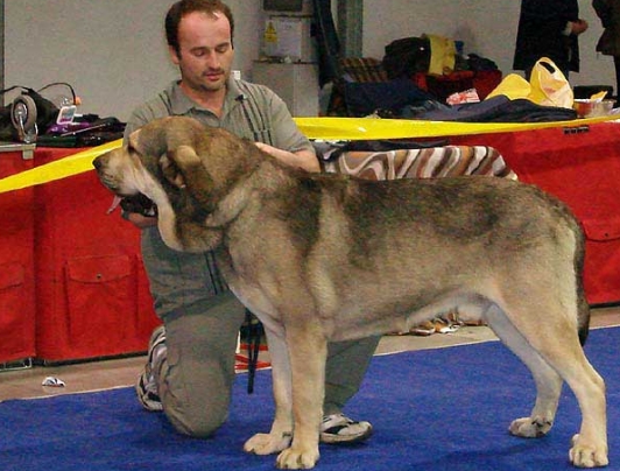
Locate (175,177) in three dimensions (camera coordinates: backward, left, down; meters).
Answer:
(-4.27, 0.42, -0.18)

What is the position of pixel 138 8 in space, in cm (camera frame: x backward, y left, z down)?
(-1173, 149, -197)

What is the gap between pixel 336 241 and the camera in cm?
441

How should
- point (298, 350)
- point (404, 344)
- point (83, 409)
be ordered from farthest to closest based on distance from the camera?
point (404, 344)
point (83, 409)
point (298, 350)

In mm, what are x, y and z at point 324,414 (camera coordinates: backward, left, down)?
(-4870, -53, 645)

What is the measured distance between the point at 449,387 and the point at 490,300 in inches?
50.3

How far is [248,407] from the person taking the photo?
17.7 ft

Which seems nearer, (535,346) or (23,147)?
(535,346)

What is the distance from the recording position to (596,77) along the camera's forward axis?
47.5 feet

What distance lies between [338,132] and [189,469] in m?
2.94

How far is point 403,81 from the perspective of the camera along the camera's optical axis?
33.8 feet

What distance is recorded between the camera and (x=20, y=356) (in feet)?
19.8

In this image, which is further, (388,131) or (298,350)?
(388,131)

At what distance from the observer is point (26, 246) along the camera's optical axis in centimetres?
597

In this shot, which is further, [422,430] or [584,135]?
[584,135]

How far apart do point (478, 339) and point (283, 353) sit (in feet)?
7.64

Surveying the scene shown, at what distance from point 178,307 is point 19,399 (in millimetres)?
963

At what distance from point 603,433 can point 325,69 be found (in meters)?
8.25

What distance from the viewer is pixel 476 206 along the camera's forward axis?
4479 mm

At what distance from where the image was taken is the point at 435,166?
6.74 m

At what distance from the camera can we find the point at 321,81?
12454 mm

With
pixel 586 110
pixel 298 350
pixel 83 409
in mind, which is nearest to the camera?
pixel 298 350

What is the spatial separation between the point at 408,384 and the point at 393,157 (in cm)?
132
